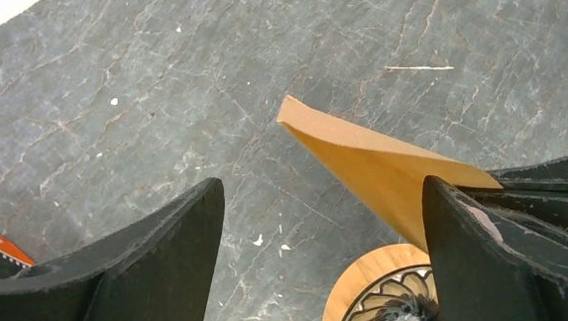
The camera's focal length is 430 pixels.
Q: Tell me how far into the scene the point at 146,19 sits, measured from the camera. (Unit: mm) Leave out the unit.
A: 458
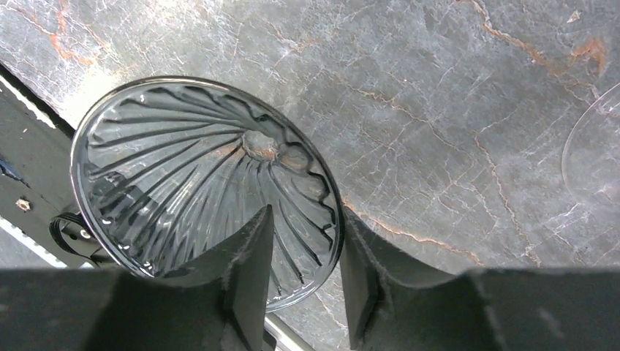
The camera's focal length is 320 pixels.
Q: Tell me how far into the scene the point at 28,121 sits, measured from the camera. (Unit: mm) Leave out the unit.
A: 213
